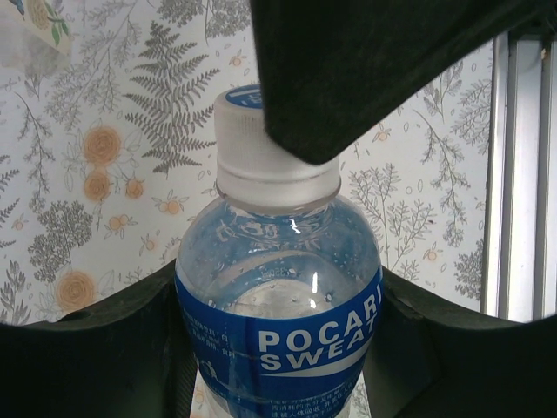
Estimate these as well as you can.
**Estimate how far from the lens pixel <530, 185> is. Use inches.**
Approx. 12.0 inches.

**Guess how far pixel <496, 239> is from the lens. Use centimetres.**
Approx. 30.4 centimetres.

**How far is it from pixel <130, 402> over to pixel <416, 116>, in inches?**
Approx. 12.7 inches.

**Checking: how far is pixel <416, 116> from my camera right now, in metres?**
Approx. 0.317 metres.

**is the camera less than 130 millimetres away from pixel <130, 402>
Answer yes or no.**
Yes.

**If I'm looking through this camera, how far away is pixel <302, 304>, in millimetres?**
Approx. 78 millimetres.

